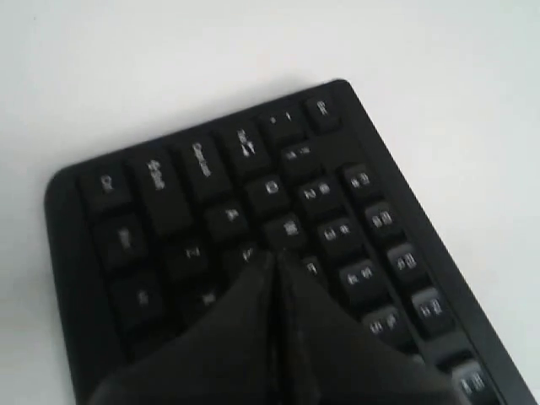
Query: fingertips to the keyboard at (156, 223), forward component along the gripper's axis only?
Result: Approx. 4.3 centimeters.
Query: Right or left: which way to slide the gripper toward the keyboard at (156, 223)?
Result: Left.
